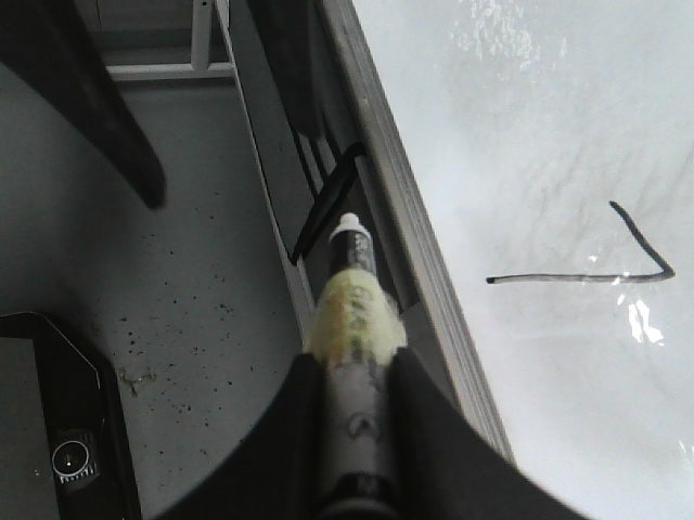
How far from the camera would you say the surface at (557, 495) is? Somewhere near 25.0 centimetres.
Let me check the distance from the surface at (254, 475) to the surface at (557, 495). Somewhere around 22.7 centimetres.
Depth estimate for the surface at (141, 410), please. Close to 97.4 centimetres.
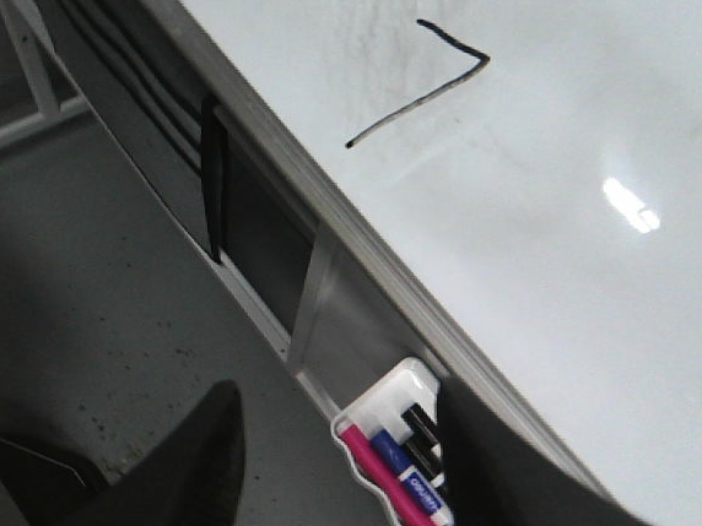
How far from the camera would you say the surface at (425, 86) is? Somewhere near 29.3 centimetres.
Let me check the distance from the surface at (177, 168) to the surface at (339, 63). Somewhere around 35.1 centimetres.
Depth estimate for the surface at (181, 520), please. Close to 7.3 centimetres.
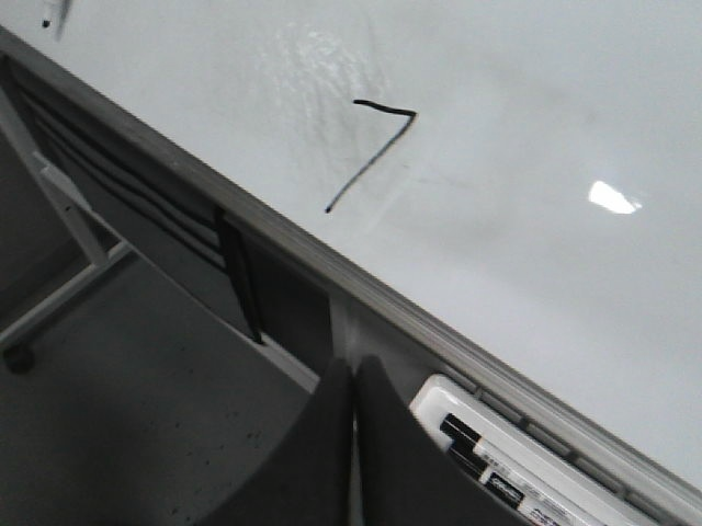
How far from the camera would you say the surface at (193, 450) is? Somewhere near 111.1 centimetres.
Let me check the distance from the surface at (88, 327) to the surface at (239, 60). Somewhere around 112.8 centimetres.
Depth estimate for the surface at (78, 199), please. Close to 92.4 centimetres.
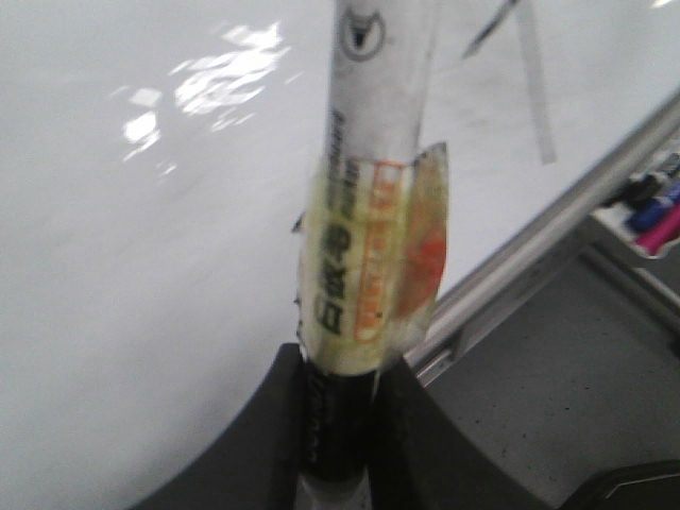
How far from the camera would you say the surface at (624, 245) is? Somewhere near 41.4 centimetres.
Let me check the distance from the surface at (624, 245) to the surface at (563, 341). Somewhere around 72.0 centimetres.
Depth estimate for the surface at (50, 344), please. Close to 18.2 centimetres.
